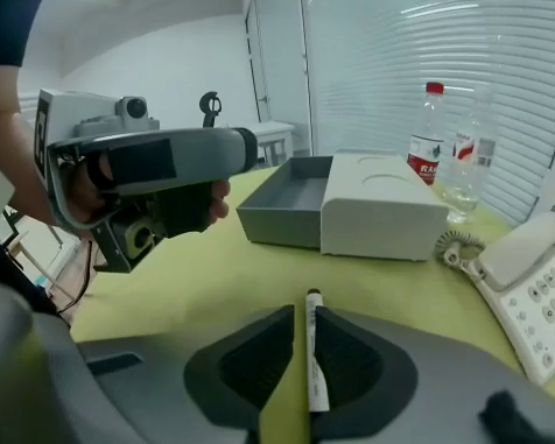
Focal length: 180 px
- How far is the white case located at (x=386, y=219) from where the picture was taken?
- The depth of the white case located at (x=386, y=219) is 16.3 cm.
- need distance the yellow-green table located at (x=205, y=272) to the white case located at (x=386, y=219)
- A string stretched from the yellow-green table located at (x=205, y=272) to the white case located at (x=386, y=219) would measure 23.8 cm.
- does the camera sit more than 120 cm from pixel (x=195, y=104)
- Yes
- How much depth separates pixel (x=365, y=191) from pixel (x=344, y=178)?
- In this image, pixel (x=344, y=178) is behind pixel (x=365, y=191) by roughly 3.9 cm.
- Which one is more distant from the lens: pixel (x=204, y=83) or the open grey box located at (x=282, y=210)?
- Comparing how far pixel (x=204, y=83) and the open grey box located at (x=282, y=210) are from the camera, the farther is pixel (x=204, y=83).
